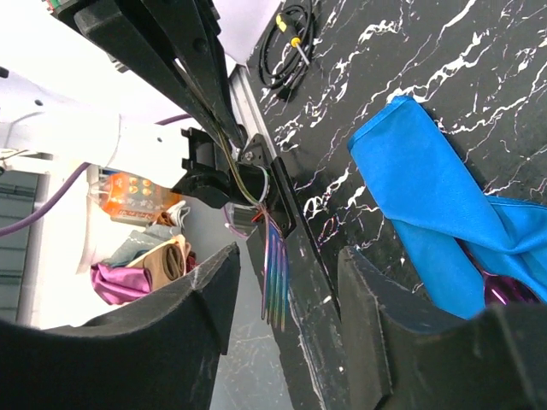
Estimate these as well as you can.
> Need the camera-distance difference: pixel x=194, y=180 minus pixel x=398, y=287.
approx. 382 mm
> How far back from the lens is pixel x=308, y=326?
approx. 447 mm
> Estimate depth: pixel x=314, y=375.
approx. 421 mm
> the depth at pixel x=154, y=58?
approx. 209 mm
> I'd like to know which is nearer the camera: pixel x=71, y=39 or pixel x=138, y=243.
pixel x=71, y=39
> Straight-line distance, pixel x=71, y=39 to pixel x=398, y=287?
approx. 697 mm
